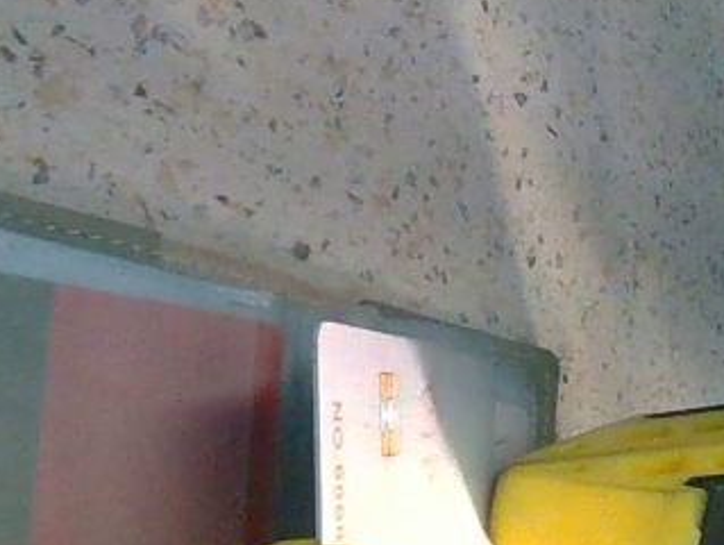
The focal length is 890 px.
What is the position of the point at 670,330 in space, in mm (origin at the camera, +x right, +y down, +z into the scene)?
(78, 15, 227)

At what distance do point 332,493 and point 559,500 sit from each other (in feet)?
0.138

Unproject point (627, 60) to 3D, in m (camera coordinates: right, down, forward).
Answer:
(0.066, -0.053, 0.223)

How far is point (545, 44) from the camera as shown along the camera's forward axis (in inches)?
7.84

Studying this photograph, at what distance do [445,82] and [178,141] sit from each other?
6.4 cm

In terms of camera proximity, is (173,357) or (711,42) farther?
(711,42)

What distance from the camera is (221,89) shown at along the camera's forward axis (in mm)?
138

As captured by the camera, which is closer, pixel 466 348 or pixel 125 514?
pixel 125 514

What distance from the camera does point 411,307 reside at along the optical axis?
0.164 metres

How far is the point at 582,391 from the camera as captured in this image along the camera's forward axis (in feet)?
0.653

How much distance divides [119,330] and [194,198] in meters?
0.024

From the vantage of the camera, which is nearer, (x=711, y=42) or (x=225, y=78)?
(x=225, y=78)

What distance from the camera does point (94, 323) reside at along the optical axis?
11.8cm

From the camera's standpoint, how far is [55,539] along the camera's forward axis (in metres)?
0.112

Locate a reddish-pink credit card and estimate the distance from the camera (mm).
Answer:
(94, 457), 116 mm

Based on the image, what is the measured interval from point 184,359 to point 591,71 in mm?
130

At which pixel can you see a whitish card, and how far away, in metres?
(414, 457), 0.151 metres

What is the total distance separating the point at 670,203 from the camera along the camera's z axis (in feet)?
0.761

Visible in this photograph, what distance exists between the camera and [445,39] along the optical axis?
0.176m
